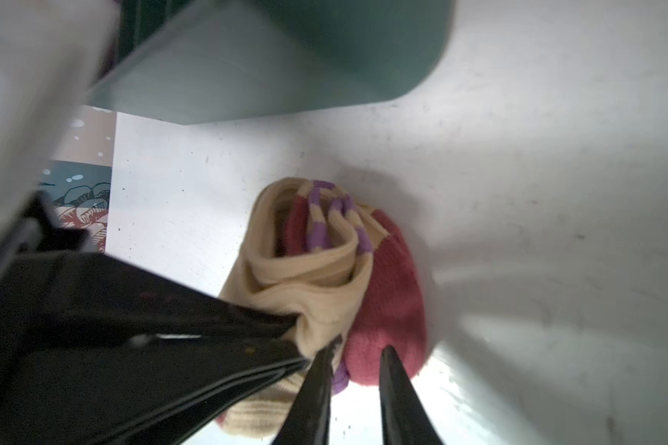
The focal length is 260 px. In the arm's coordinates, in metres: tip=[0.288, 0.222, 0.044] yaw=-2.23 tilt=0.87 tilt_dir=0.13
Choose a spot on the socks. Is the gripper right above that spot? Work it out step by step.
Socks: at (319, 271)
Spot straight below the gripper: (362, 351)
Gap right in the image ≈ -0.002 m
Gap up in the image ≈ 0.030 m
Image right, in the arm's axes = (cos(yaw), sin(yaw)) = (cos(-2.23), sin(-2.23)) = (-0.612, -0.790)
Image up, in the arm's axes = (-sin(yaw), cos(yaw)) = (0.790, -0.612)
Move = gap right × image right + gap up × image up = -0.002 × (-0.612, -0.790) + 0.030 × (0.790, -0.612) = (0.025, -0.017) m
Goal = tip + move = (0.288, 0.222) + (0.025, -0.017) = (0.313, 0.205) m
Length of the move = √(0.025² + (-0.017)²) = 0.030 m
Lined up (within 0.02 m)? 0.030 ≥ 0.02, so no
